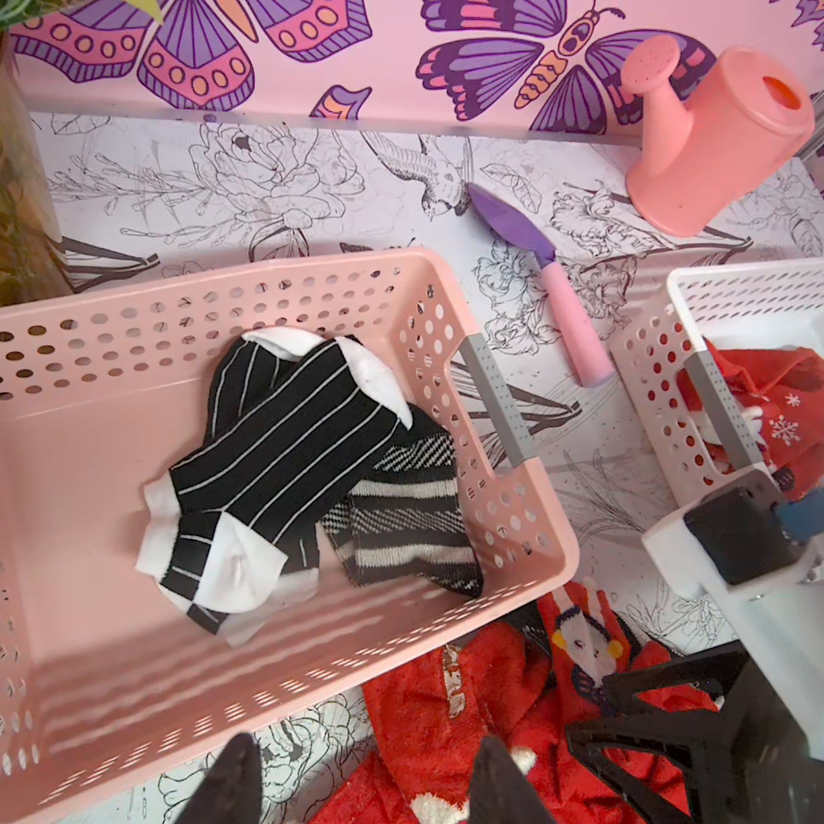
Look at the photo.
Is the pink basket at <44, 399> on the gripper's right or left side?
left
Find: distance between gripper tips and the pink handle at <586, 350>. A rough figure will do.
about 40 cm
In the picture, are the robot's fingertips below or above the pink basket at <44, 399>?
below
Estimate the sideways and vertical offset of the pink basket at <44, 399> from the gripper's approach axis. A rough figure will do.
19 cm left; 2 cm down
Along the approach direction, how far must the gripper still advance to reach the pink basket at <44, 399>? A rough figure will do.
about 24 cm
